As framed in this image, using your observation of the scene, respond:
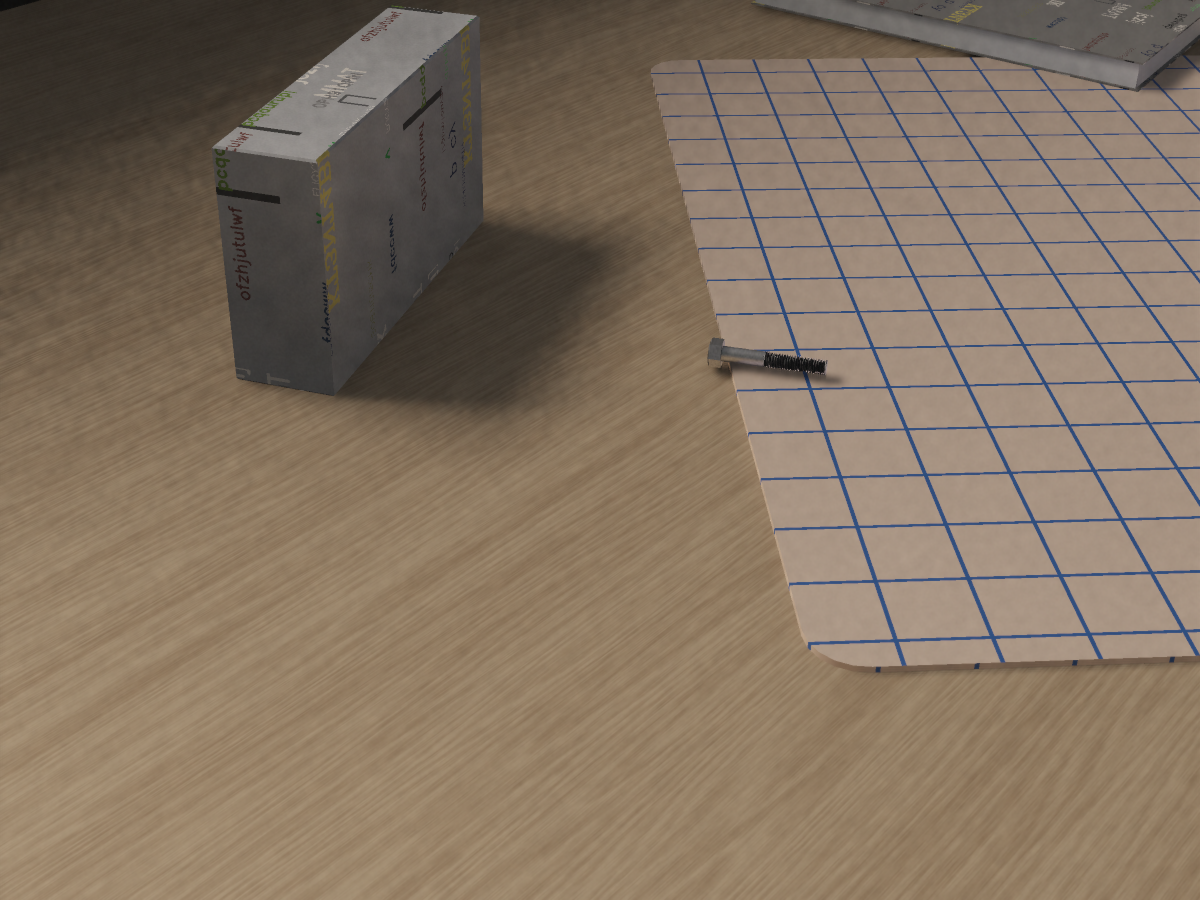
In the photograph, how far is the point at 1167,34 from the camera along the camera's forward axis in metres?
0.92

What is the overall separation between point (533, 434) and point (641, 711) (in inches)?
5.85

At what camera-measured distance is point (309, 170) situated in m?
0.59

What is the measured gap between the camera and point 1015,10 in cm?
95.1

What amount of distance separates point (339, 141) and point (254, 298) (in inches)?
2.55

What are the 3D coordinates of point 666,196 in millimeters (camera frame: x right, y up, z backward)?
(30, 112, -782)

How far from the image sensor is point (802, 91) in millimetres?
887

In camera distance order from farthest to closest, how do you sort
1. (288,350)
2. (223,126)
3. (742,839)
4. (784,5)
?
(784,5) → (223,126) → (288,350) → (742,839)

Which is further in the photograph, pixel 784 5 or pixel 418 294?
pixel 784 5

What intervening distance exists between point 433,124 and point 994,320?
0.755 ft

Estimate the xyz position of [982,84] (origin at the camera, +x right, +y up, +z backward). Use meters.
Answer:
(0.195, 0.186, -0.899)

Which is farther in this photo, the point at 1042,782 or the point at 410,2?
the point at 410,2

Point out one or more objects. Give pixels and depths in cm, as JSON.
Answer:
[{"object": "box", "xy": [350, 196], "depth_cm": 61.5}]

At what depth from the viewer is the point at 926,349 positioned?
665 millimetres

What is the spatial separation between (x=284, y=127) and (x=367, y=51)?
7.9 centimetres

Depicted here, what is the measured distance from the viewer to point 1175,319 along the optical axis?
2.259 feet

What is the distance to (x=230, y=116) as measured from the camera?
0.85m

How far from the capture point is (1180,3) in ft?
3.17
